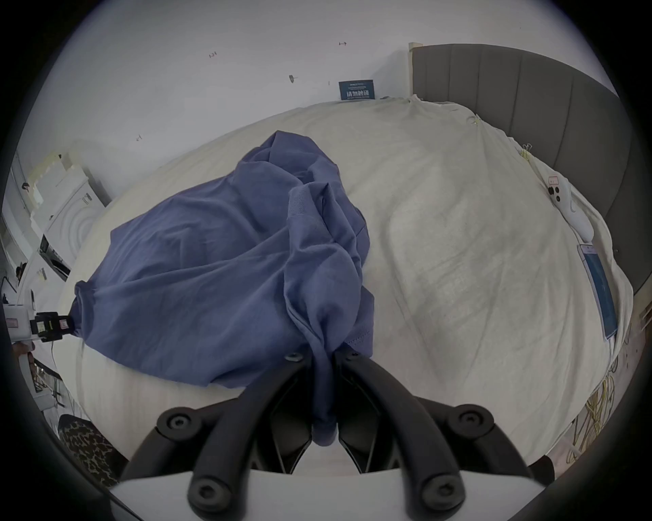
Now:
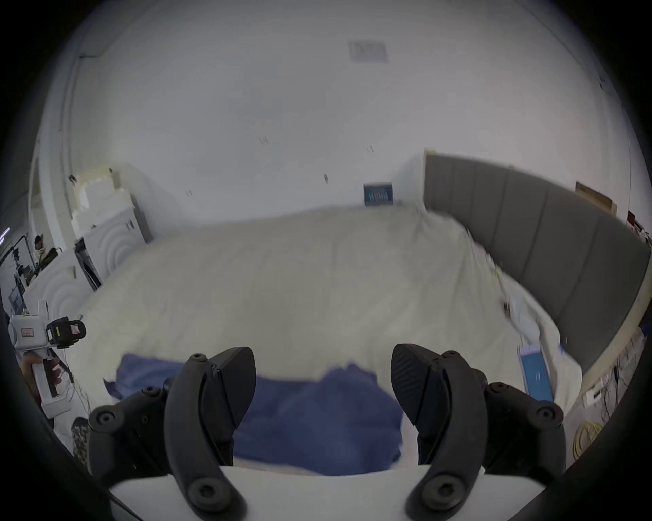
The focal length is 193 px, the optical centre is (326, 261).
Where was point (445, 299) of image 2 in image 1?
[477, 168]
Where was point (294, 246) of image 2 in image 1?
[255, 140]
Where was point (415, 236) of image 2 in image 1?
[412, 115]
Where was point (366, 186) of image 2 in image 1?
[341, 83]
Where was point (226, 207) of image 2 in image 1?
[180, 137]
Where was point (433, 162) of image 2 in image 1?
[421, 53]
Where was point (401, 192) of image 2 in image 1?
[384, 90]
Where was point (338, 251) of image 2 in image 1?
[312, 131]
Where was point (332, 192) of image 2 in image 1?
[302, 93]
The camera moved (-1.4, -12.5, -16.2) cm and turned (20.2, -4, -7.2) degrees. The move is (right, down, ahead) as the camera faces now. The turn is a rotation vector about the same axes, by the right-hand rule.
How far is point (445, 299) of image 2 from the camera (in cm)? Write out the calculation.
Match in image 1: (477, 168)
Lens distortion: too large to triangulate
Depth by eye ~ 40.0 cm
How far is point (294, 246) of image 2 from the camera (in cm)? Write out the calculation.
Match in image 1: (255, 140)
Lens distortion: too large to triangulate
Depth by eye ~ 72.2 cm
